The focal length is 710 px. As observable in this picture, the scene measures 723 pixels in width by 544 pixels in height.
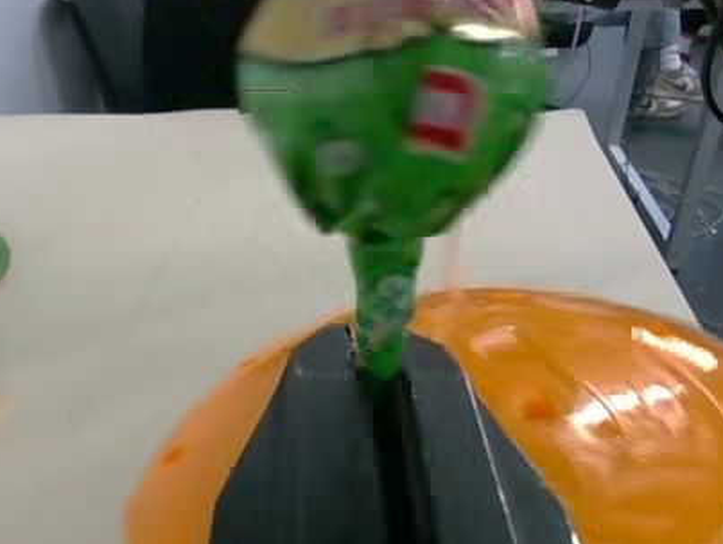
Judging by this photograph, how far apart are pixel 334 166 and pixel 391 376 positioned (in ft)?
0.078

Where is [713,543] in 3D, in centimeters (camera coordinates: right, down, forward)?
(5.6, 4.3, 11.5)

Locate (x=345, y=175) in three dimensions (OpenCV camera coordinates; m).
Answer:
(-0.002, -0.010, 0.073)

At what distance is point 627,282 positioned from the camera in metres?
0.516

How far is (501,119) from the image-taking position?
2.98 inches

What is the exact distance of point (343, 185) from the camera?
7.3 centimetres

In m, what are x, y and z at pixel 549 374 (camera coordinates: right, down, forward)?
(0.037, 0.020, 0.141)

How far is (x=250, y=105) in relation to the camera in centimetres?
8.0

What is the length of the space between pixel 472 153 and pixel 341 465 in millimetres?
34

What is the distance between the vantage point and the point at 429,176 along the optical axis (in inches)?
2.89

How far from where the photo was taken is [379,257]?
75 millimetres

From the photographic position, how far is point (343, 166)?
73 millimetres

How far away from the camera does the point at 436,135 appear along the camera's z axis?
0.073m

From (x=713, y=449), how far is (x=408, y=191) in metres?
0.091

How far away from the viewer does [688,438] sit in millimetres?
131
